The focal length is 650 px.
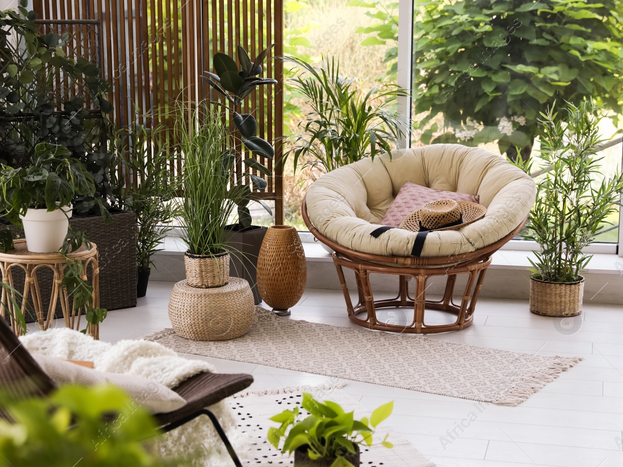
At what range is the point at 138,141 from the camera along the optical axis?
422cm

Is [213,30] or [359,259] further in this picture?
[213,30]

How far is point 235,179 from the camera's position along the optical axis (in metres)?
4.41

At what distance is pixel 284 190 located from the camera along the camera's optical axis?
4.79 m

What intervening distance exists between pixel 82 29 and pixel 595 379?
154 inches

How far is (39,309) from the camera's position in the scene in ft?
9.39

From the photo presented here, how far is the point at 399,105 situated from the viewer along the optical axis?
182 inches

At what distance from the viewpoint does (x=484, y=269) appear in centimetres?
344

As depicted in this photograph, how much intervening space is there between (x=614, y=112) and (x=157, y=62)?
314cm

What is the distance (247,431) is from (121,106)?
10.0 ft

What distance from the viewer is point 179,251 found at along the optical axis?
452 centimetres

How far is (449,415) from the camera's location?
2396mm

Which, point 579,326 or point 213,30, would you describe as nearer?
point 579,326

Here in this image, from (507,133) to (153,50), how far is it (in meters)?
2.54

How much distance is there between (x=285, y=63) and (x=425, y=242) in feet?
7.02

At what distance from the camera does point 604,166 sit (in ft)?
14.5

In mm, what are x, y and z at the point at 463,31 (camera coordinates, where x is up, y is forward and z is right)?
(1408, 4526, 1059)

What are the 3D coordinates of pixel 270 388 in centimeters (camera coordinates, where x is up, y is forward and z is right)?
(-64, 265, -17)

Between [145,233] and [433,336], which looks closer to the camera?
[433,336]

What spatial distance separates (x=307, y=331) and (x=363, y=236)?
0.59 metres

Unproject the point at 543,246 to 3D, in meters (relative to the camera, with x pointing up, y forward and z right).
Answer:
(-0.08, 3.77, 1.35)
